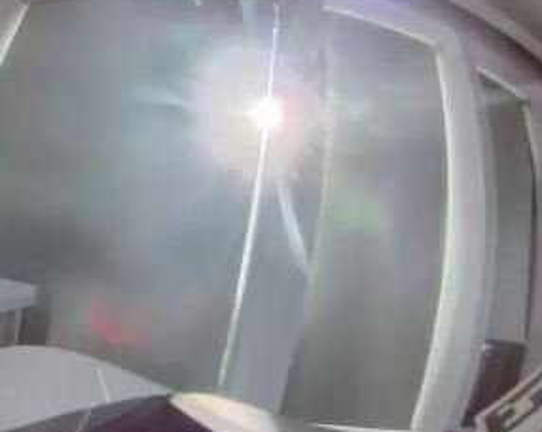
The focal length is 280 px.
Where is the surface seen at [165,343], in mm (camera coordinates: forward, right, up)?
(1006, -393, -513)

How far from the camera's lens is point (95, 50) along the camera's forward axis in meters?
1.20

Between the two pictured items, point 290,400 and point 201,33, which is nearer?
point 290,400

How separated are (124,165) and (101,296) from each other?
580 millimetres

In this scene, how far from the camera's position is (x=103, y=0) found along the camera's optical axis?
128.2cm

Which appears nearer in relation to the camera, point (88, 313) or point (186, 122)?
point (88, 313)

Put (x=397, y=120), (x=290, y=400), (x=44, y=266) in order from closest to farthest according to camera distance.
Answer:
(x=44, y=266) → (x=290, y=400) → (x=397, y=120)

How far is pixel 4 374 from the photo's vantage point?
0.42 metres

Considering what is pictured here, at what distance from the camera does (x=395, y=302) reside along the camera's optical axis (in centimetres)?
130.7

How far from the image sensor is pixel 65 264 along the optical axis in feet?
3.13

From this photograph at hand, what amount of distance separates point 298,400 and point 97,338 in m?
0.90

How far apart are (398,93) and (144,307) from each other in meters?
1.64

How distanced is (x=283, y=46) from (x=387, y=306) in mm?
1226

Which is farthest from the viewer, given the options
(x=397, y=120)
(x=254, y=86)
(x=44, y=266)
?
(x=397, y=120)

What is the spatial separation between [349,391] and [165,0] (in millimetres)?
2164

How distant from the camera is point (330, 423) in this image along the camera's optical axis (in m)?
1.13

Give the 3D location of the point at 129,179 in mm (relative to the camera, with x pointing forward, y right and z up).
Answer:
(1106, -580, 173)

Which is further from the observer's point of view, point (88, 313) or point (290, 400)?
point (290, 400)

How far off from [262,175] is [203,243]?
0.38 meters

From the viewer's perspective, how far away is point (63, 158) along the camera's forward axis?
104.6cm

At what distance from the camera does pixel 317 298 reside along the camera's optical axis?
1.22 m

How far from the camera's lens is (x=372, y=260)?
51.63 inches

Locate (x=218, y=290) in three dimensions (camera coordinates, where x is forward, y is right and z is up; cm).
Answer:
(110.7, -19.7, -29.8)
